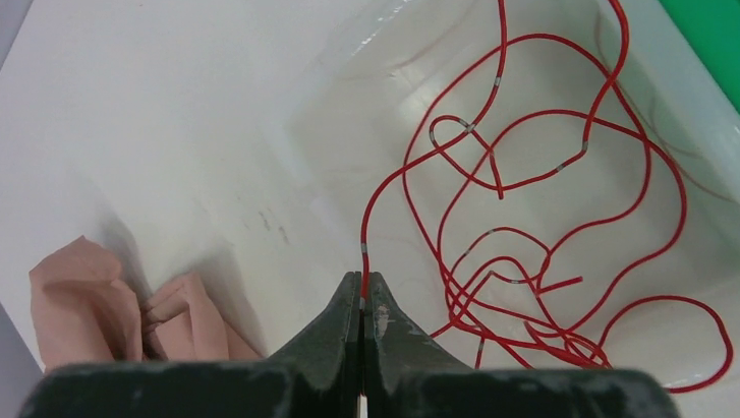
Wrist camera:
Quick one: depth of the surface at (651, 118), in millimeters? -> 174 millimeters.
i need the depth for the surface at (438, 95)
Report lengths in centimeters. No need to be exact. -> 21 centimeters.
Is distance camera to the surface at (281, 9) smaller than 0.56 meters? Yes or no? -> Yes.
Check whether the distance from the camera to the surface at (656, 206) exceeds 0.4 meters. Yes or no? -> No.
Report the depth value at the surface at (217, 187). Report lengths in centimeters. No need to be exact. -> 28 centimeters.
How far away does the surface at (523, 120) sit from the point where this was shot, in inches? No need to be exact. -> 8 inches.
